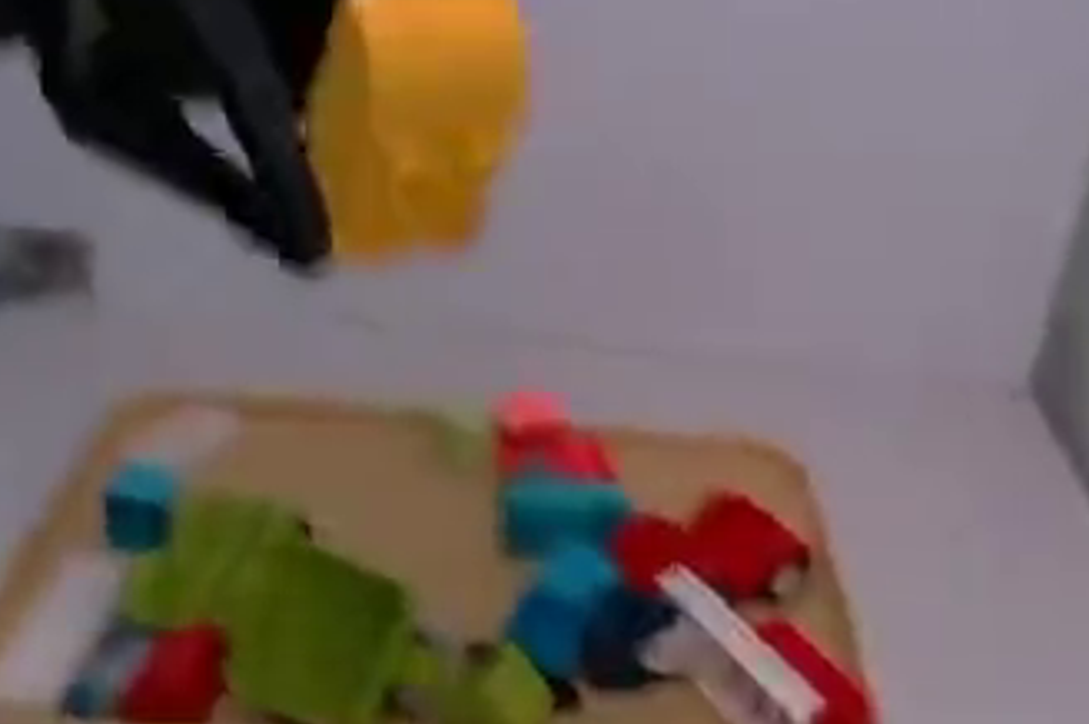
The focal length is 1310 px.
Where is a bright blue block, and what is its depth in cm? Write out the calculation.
Position in the image: (144, 486)
Endpoints: (127, 552), (149, 462)
Apparent size = √((149 − 127)² + (552 − 462)²) = 93 px
Physical size ≈ 4.3 cm
Distance from the camera = focal length × physical size / apparent size = 1310 × 4.3 / 93 = 60.6 cm
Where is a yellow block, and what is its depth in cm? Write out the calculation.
Position in the image: (419, 88)
Endpoints: (307, 117), (522, 117)
Apparent size = 522 − 307 = 215 px
Physical size ≈ 3.7 cm
Distance from the camera = focal length × physical size / apparent size = 1310 × 3.7 / 215 = 22.5 cm
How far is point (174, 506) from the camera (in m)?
0.599
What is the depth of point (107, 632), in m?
0.545
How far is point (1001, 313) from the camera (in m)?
0.871
